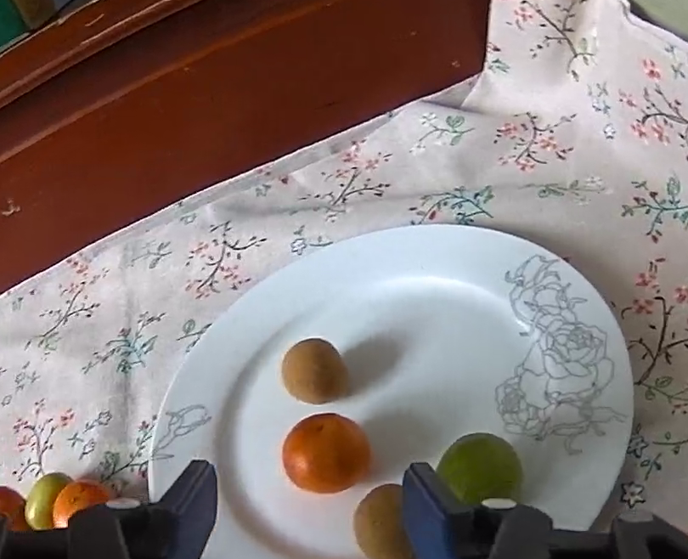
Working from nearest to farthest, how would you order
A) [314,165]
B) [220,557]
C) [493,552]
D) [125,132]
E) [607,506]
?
[493,552], [607,506], [220,557], [125,132], [314,165]

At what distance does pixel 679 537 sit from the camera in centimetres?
7.6

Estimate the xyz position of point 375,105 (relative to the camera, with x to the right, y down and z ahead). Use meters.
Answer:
(0.022, -0.114, 0.404)

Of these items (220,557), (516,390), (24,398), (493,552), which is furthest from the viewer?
(24,398)

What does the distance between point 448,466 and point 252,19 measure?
27.9 centimetres

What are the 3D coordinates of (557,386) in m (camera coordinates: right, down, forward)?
(0.082, 0.040, 0.230)

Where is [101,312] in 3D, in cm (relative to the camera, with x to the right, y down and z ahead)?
(-15.5, 2.0, 38.4)

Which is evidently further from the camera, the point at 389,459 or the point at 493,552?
the point at 389,459

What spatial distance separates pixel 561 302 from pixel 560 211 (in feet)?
0.220

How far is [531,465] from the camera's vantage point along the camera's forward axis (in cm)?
21.2

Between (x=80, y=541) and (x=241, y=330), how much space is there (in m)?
0.231

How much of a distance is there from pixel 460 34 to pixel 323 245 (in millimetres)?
167

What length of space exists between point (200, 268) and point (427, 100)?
18.2 cm

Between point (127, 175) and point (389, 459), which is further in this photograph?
point (127, 175)

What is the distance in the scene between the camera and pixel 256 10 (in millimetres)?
348

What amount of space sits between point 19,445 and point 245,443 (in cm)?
15.7

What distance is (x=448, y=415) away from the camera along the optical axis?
0.801ft

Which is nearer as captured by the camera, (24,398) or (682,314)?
(682,314)

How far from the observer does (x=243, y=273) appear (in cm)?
36.0

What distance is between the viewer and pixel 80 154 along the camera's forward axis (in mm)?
381

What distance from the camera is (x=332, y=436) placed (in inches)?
8.86

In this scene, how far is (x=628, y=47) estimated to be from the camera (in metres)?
0.270

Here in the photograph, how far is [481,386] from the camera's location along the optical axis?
0.816 feet
